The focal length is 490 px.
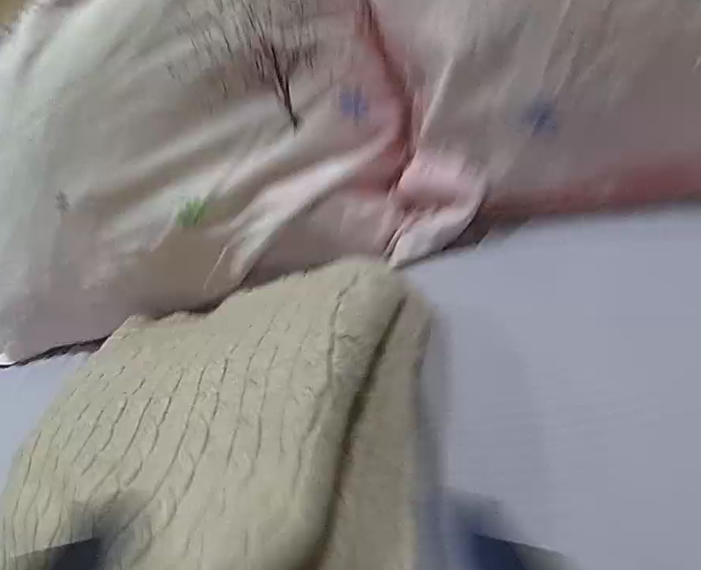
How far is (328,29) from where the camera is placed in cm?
30.2

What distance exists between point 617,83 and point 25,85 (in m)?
0.428

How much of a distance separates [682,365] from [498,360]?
0.308ft

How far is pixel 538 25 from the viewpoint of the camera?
23.3 centimetres

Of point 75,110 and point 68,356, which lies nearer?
point 75,110

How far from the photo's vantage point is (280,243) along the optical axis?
341mm

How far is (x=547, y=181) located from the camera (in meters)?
0.300

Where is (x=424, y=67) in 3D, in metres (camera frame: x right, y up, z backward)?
(0.052, 0.146, -0.300)

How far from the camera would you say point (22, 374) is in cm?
46.3

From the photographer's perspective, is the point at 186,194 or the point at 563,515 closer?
the point at 563,515

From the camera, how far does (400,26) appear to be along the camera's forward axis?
0.298m

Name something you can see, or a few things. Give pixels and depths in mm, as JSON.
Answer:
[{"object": "pillows", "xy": [210, 121], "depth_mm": 316}]

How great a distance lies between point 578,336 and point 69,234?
0.375m

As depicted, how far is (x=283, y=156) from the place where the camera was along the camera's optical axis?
0.321 m

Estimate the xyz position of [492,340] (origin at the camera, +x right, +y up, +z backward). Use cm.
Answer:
(7.3, -2.6, -24.1)

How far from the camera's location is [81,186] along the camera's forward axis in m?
0.337

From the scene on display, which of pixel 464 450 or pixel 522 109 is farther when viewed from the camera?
pixel 522 109

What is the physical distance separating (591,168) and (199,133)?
26.1 centimetres
